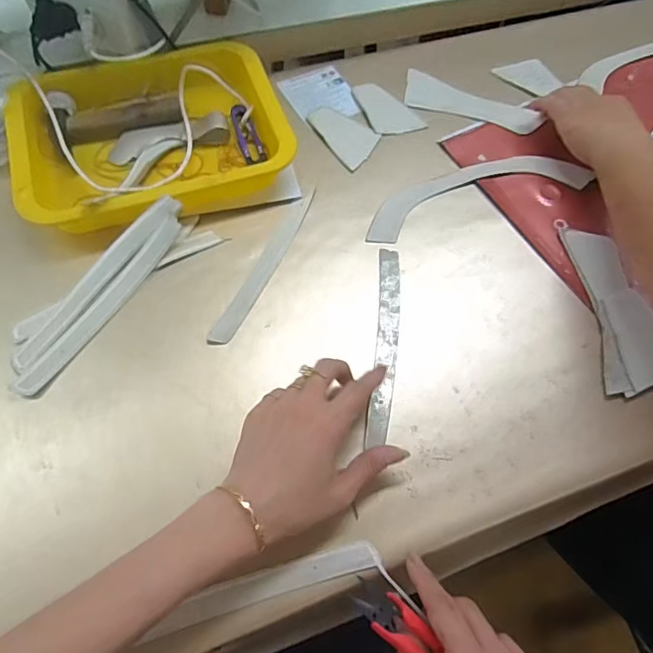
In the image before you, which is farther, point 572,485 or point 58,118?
point 58,118

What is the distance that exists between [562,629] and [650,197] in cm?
87.1

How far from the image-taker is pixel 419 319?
43.6 cm

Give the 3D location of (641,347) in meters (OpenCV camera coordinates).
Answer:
(0.268, 0.017, 0.422)

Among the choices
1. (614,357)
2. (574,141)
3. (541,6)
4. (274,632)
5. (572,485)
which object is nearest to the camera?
(274,632)

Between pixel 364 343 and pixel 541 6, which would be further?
pixel 541 6

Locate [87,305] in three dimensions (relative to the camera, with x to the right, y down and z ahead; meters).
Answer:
(-0.205, -0.018, 0.425)

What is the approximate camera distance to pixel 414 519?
14.30 inches

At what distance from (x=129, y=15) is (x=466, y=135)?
1.193 ft

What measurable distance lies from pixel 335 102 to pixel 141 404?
384mm

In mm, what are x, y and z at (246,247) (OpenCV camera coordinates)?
(-76, -74, 467)

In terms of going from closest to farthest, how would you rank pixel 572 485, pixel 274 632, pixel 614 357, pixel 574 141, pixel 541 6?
pixel 274 632 < pixel 572 485 < pixel 614 357 < pixel 574 141 < pixel 541 6

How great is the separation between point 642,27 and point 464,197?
1.323 ft

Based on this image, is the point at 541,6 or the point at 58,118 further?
the point at 541,6

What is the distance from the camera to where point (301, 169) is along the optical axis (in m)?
0.507

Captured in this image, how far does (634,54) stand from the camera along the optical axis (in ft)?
1.986

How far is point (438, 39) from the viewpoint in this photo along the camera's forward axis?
0.620 metres

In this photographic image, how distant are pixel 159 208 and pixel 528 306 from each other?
0.340 metres

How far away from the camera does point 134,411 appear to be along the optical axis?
39.6cm

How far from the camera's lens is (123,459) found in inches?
14.97

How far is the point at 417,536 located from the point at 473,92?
0.482 metres

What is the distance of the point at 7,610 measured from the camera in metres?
0.329

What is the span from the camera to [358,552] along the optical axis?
1.149 ft
